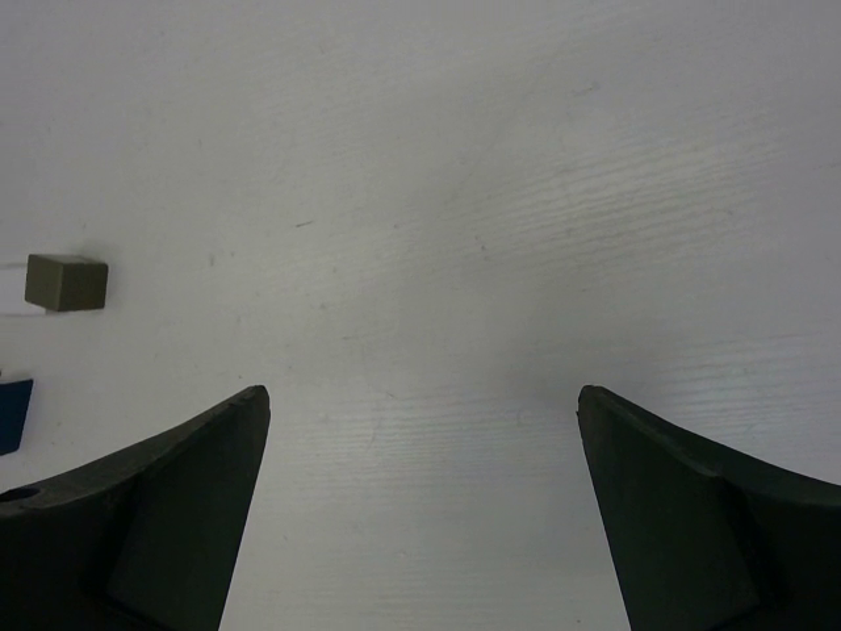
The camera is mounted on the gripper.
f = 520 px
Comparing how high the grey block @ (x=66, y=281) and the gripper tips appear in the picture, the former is higher.
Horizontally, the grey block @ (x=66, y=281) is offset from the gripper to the left.
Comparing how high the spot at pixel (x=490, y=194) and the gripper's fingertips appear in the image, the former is higher.
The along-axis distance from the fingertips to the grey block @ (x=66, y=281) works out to 0.121 m.
